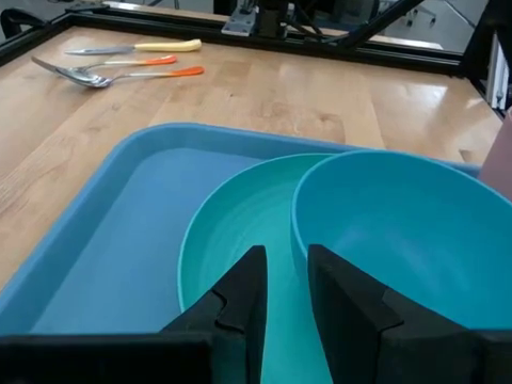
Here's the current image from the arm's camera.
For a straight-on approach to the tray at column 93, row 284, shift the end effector 4.8 inches to the left and 3.4 inches down.
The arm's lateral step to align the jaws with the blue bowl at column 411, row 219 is 4.3 inches to the right.
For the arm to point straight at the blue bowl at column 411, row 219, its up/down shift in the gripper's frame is 1.9 inches down.
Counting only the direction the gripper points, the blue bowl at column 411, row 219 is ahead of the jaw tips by 5.4 inches.
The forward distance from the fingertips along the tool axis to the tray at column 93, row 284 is 4.3 inches.
